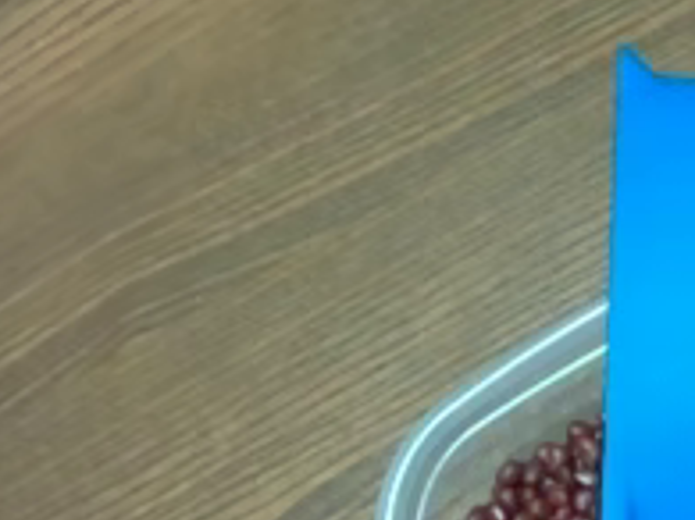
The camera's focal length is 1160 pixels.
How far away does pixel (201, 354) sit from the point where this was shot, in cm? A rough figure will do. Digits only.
41
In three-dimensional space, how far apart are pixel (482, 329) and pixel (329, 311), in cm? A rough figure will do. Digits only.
5
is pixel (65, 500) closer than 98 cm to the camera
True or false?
true
